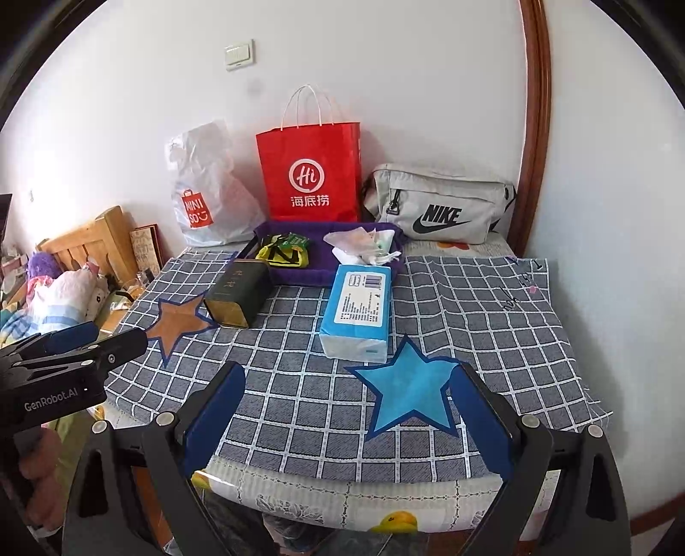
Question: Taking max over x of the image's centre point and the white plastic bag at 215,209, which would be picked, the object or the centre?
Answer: the centre

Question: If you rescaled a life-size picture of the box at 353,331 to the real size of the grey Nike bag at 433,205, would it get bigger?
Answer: yes

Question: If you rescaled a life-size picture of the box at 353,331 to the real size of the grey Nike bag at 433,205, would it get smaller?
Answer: no

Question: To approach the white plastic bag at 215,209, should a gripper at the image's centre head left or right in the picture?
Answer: left

